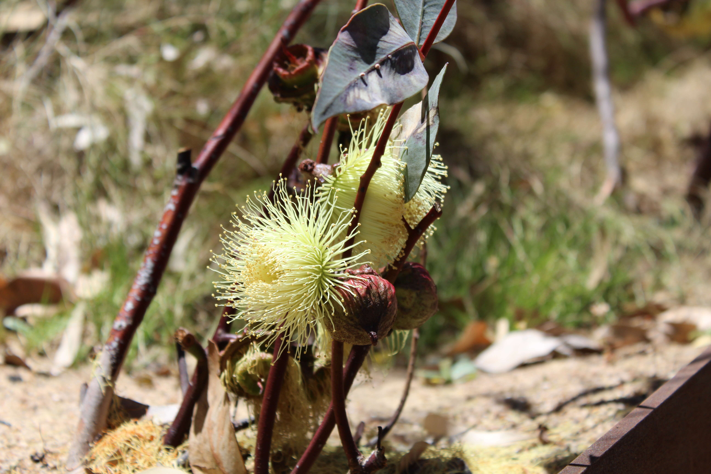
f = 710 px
Q1. How wide must the gripper open to fit around the thin red twig @ 191,391? No need to be exact.
A1. about 7 millimeters

Q2. How wide must the gripper open to fit around the lemon-flower gum blossom @ 286,264? No need to be exact.
A2. about 64 millimeters

Q3. Which one's further back, the lemon-flower gum blossom @ 286,264 or the thin red twig @ 191,391?
A3. the thin red twig

Q4. How far is the grey-green leaf @ 419,136 from where the picture was taken? No need to be exact.
A4. about 278 millimeters

